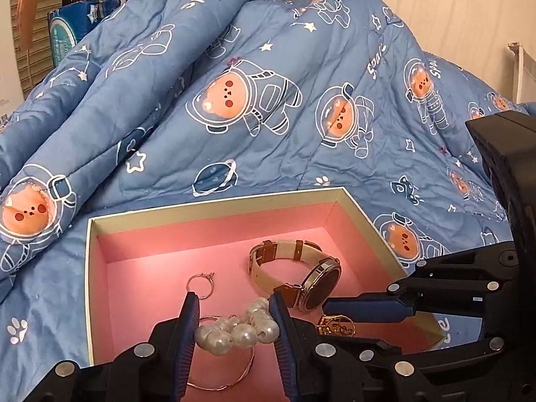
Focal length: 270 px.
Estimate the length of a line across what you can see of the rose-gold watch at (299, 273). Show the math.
Physical size ≈ 6.5 cm
Endpoints: (255, 246), (330, 293)
Apparent size = √((330 - 255)² + (293 - 246)²) = 89 px
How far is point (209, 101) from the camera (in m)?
0.224
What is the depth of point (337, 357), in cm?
7.3
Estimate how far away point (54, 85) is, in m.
0.205
